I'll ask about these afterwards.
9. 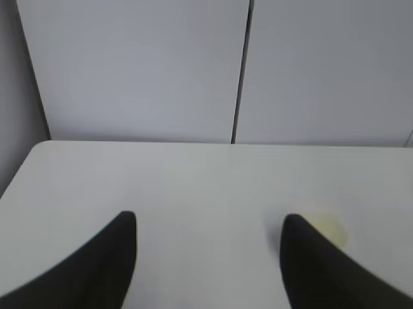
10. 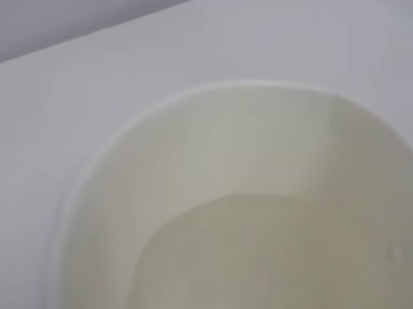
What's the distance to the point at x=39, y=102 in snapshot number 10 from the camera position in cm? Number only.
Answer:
27.3
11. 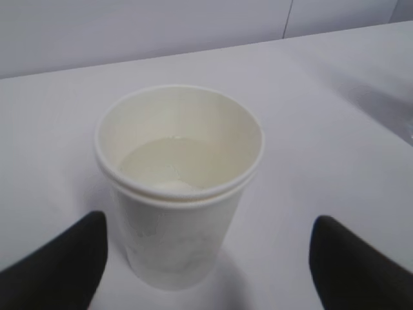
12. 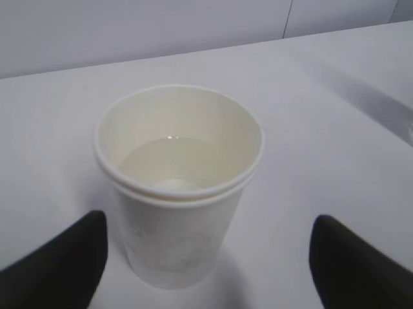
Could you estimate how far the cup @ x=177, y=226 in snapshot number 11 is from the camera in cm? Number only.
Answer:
12.4
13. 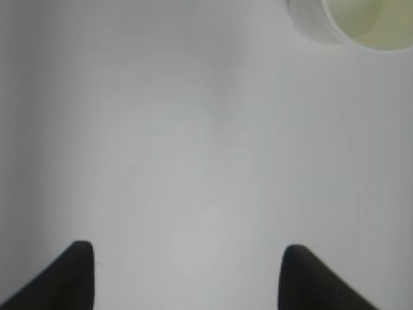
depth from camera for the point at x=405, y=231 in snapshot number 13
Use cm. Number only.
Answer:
33.2
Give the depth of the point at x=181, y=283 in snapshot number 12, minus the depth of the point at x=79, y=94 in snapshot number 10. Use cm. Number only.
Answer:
-11.4
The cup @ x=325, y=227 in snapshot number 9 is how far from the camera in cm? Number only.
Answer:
42.6
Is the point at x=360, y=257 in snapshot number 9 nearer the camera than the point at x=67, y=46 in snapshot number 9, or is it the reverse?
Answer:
point at x=360, y=257 in snapshot number 9
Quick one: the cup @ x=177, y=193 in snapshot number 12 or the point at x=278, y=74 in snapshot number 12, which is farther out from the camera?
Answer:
point at x=278, y=74 in snapshot number 12
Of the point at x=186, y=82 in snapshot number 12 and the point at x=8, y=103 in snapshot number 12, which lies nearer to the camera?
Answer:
point at x=8, y=103 in snapshot number 12
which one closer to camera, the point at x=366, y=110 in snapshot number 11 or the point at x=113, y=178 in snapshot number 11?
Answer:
point at x=113, y=178 in snapshot number 11
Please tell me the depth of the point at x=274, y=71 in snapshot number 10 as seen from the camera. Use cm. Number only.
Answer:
28.5
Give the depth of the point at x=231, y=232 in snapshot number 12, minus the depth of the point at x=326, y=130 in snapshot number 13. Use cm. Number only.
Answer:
-11.6
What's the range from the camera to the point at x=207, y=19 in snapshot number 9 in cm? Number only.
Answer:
53.8
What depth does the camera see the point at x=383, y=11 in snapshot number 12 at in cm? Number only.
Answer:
62.7
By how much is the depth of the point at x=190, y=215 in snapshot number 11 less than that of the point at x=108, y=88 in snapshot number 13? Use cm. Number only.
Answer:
17.2
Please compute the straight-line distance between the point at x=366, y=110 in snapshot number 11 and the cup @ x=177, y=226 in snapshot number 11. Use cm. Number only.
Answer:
28.7
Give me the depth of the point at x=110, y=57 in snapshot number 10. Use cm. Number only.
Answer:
30.4
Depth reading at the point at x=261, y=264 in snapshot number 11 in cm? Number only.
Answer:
18.3
